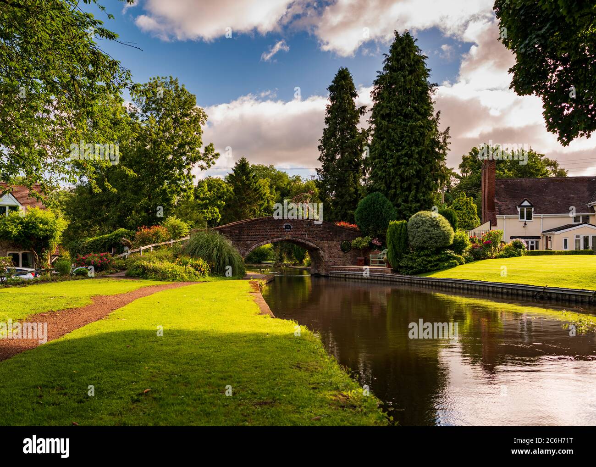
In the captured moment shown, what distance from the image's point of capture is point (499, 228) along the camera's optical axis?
40781mm

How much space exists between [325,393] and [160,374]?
2285mm

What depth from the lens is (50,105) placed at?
355 inches

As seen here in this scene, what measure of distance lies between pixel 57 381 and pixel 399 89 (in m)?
37.3

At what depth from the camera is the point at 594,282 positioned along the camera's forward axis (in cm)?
1686

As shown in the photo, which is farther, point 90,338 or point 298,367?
point 90,338

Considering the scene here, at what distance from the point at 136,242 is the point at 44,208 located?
14060 mm

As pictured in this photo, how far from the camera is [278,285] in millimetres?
25172

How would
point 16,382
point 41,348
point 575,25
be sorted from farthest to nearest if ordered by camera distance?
point 575,25
point 41,348
point 16,382

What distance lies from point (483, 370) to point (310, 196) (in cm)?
3625

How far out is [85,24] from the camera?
8047 millimetres

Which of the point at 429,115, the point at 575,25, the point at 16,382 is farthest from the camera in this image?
the point at 429,115

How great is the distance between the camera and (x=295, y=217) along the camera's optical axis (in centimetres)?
3378

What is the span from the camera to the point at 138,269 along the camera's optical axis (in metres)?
19.8

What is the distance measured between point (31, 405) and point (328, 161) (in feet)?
138

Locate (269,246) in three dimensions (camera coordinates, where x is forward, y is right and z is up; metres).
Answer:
(59.88, -4.41, -2.01)

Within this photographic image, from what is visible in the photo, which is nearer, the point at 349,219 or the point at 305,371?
the point at 305,371

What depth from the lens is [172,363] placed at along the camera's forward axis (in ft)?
19.3

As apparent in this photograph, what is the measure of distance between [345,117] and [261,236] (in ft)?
63.9

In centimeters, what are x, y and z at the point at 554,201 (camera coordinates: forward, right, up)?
(4134, 2729, 338)

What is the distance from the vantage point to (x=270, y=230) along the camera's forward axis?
32562 millimetres

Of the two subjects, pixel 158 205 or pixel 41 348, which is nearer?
pixel 41 348

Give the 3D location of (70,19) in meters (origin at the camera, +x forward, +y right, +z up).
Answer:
(7.61, -4.44, 4.19)
